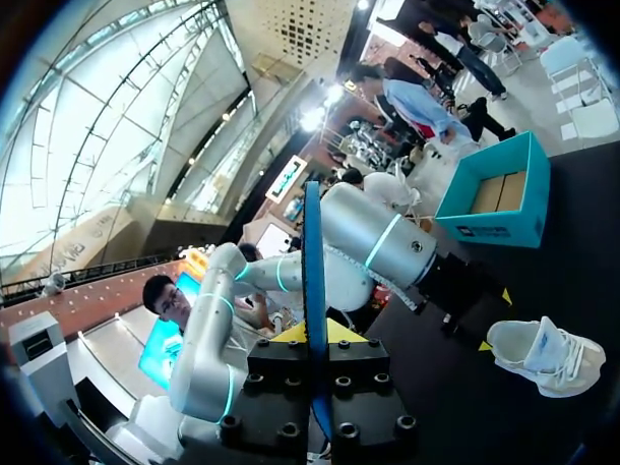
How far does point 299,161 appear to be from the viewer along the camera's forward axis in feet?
23.11

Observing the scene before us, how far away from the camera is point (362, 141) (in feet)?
14.78

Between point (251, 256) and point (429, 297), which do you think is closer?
point (429, 297)

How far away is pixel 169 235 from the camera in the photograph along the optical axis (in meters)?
5.18

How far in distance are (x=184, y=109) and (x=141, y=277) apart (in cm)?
381.6

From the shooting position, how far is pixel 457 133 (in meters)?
0.99

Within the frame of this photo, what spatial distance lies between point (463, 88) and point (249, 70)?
559.8cm

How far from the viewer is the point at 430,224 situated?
220.8cm

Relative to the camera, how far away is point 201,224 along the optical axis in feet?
20.81

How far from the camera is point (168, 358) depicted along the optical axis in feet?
3.79

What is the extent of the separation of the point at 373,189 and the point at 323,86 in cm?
556.0

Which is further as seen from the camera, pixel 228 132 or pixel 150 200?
pixel 228 132

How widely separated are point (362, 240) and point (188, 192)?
644.6cm

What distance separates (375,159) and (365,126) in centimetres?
82.8

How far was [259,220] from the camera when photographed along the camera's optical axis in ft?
23.97

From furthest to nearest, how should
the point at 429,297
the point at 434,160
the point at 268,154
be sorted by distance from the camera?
the point at 268,154 → the point at 434,160 → the point at 429,297

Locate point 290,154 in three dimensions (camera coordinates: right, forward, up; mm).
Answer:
(-698, 7039, 2704)

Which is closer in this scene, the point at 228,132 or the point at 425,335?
the point at 425,335

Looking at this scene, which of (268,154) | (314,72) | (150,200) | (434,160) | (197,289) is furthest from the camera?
(268,154)

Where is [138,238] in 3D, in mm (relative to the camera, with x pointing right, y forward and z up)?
(-4403, 4192, -100)

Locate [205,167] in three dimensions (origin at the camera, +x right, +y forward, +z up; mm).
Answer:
(-3072, 5576, 1929)

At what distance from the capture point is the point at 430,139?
1.20 meters

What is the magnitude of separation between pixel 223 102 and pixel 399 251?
627.1cm
